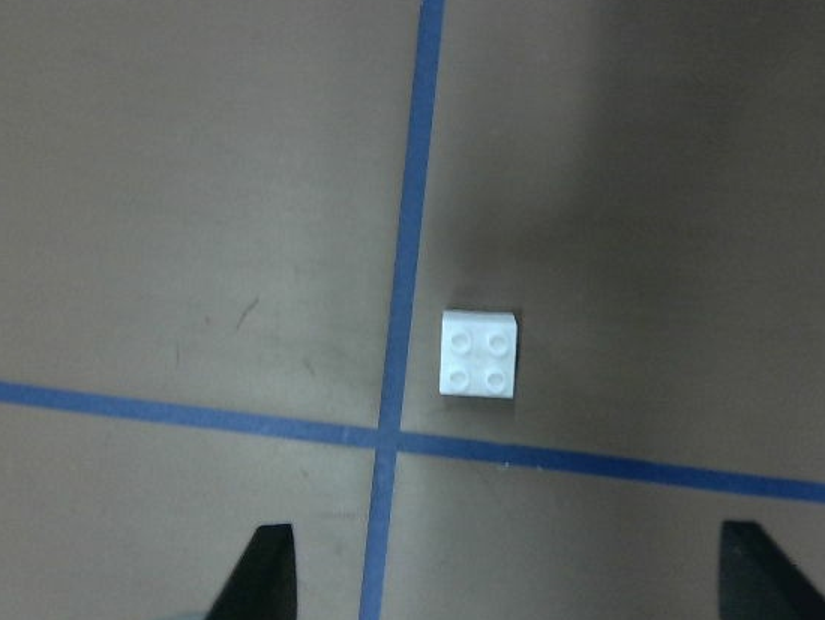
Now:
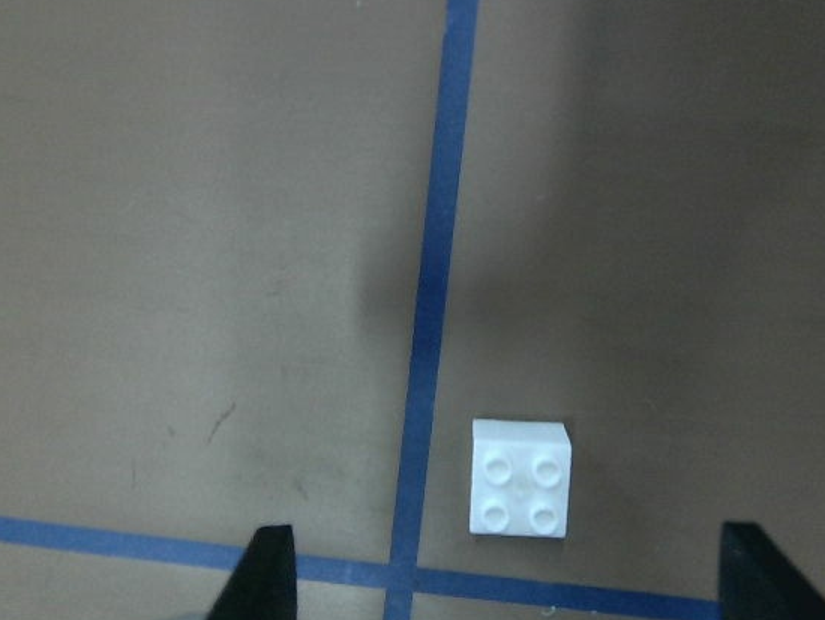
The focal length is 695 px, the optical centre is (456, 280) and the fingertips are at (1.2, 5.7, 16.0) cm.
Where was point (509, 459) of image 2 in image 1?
[469, 333]
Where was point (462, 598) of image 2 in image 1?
[435, 456]
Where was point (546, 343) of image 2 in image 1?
[499, 249]
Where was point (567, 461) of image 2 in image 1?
[514, 337]
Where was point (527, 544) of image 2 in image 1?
[485, 408]
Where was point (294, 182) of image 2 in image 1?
[305, 120]
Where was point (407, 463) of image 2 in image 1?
[392, 345]
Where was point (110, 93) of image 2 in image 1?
[164, 50]
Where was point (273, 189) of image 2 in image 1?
[289, 126]
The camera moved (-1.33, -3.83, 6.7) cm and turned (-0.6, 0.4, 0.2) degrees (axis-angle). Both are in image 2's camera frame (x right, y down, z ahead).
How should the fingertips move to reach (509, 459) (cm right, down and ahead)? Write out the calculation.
Match in image 1: (469, 333)
Lens distortion: small
With the camera's turn undone = (469, 333) rotated by (0.6, -0.4, -0.2) degrees = (464, 326)
Parallax in y = 326 − 459 = -133 px
Pixels from centre = 326 − 280 = 46 px
Depth = (focal length × move down − pixels from centre × move ahead) ÷ parallax = (695 × (-3.83) − 46 × 6.7) ÷ (-133) = (-2661.85 − 308.2) ÷ (-133) = -2970.05 ÷ (-133) = 22.3 cm
Right of the camera = (x − centre x) × depth ÷ focal length = (509 − 456) × 22.3 ÷ 695 = 1.7 cm
Down from the camera = (y − centre y) × depth ÷ focal length = (459 − 280) × 22.3 ÷ 695 = 5.7 cm
Offset = (right, down, depth) − fingertips = (1.7, 5.7, 22.3) − (1.2, 5.7, 16.0) = (0.5, 0.0, 6.3) cm
If I closed now, would that point be between the fingertips? no
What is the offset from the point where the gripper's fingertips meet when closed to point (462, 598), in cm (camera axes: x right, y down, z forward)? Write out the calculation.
Match in image 1: (435, 456)
Lens distortion: small
With the camera's turn undone = (435, 456) rotated by (0.6, -0.4, -0.2) degrees = (431, 448)
Parallax in y = 448 − 598 = -150 px
Pixels from centre = 448 − 280 = 168 px
Depth = (focal length × move down − pixels from centre × move ahead) ÷ parallax = (695 × (-3.83) − 168 × 6.7) ÷ (-150) = (-2661.85 − 1125.6) ÷ (-150) = -3787.45 ÷ (-150) = 25.2 cm
Right of the camera = (x − centre x) × depth ÷ focal length = (462 − 456) × 25.2 ÷ 695 = 0.2 cm
Down from the camera = (y − centre y) × depth ÷ focal length = (598 − 280) × 25.2 ÷ 695 = 11.5 cm
Offset = (right, down, depth) − fingertips = (0.2, 11.5, 25.2) − (1.2, 5.7, 16.0) = (-1.0, 5.8, 9.2) cm
If I closed now, would that point be between the fingertips? no
